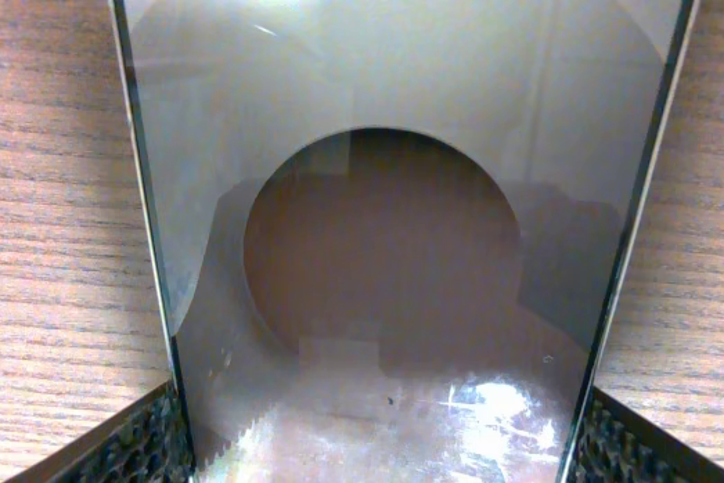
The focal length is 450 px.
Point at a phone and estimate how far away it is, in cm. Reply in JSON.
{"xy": [397, 147], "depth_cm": 7.3}
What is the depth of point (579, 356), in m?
0.088
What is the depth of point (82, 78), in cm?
7.1
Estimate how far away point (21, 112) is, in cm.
7.3
